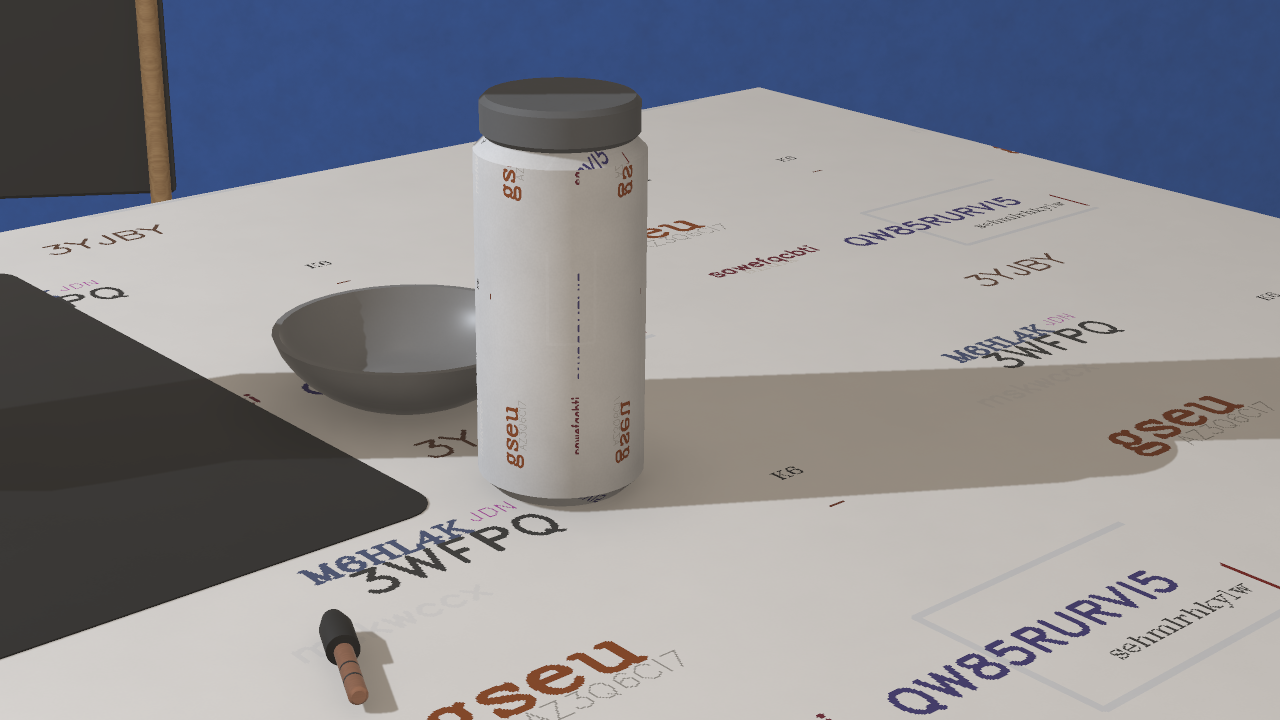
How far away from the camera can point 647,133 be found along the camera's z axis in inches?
50.09

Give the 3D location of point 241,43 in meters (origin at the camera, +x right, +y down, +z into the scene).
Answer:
(-0.754, -0.599, 3.675)

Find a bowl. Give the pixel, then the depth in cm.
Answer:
(386, 345), 87.0 cm

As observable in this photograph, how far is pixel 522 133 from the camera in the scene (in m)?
0.681

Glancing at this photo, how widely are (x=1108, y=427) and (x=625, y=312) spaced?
23.0cm

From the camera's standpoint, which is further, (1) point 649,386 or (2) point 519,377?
(1) point 649,386

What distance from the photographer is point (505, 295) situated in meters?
0.704

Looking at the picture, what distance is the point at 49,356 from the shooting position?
2.866 ft

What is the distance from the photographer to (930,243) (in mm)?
1053

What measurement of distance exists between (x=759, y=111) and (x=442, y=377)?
1.978ft

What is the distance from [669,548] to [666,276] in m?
0.313

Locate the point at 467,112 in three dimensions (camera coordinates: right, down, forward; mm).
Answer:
(-338, -484, 3802)

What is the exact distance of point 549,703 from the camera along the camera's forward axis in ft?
1.967

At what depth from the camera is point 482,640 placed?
0.636 metres

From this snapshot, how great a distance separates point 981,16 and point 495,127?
3.377 meters

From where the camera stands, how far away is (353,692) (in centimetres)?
59.0

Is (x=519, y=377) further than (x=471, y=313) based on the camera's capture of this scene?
No

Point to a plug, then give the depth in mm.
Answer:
(344,653), 609 mm
